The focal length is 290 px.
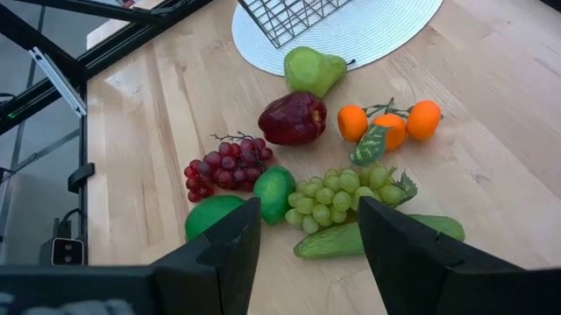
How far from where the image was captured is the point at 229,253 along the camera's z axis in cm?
6.4

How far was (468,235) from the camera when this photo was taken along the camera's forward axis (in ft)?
0.906

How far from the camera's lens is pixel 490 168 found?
294 mm

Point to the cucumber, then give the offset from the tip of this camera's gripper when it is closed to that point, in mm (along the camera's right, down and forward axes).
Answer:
(333, 238), offset (42, 62, 179)

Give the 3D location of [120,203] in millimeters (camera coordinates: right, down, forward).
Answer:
(-258, 71, 451)

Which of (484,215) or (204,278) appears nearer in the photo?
(204,278)

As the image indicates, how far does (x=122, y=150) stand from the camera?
50.3 cm

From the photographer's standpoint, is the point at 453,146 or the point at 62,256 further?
the point at 62,256

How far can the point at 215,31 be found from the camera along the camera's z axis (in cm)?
55.7

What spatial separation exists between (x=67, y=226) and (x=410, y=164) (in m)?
0.506

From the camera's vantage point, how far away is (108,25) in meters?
0.706

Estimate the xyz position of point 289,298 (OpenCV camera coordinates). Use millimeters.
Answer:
(9, 152, 307)

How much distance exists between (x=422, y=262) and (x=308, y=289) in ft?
0.878

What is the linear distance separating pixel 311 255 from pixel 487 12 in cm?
38.8

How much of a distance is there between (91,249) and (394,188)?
0.447m

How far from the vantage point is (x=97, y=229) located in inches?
17.55

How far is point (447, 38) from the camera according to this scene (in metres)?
0.376

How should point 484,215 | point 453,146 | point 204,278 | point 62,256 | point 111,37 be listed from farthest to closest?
point 111,37, point 62,256, point 453,146, point 484,215, point 204,278
